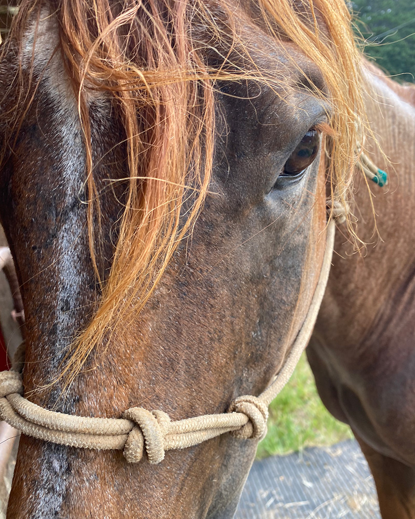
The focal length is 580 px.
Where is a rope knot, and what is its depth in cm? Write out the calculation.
Position in the image: (146, 434)
Opposite edges: (139, 461), (149, 411)
Size in the image = √((149 - 139)² + (461 - 411)²) = 51 px
Physical size ≈ 3.5 cm
Depth = focal length · physical size / size in the image = 580 · 3.5 / 51 = 39.8 cm
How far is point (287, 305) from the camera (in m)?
0.502
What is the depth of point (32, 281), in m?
0.413
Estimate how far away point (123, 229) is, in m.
0.396
